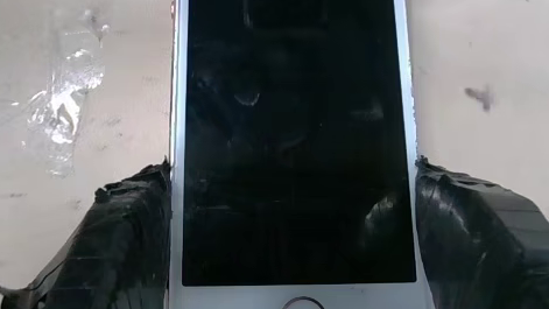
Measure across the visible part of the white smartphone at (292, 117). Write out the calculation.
Real size ~ 5.5 cm
Opposite edges: (171, 117), (413, 117)
Size in the image = 413 - 171 = 242 px
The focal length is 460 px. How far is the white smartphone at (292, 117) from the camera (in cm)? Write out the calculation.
Depth = focal length * real size / size in the image = 460 * 5.5 / 242 = 10.5 cm
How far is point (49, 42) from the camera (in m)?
0.124
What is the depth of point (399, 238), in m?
0.098
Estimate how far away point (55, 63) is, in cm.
12.3
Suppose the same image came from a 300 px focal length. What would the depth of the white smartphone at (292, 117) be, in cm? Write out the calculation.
Depth = focal length * real size / size in the image = 300 * 5.5 / 242 = 6.8 cm
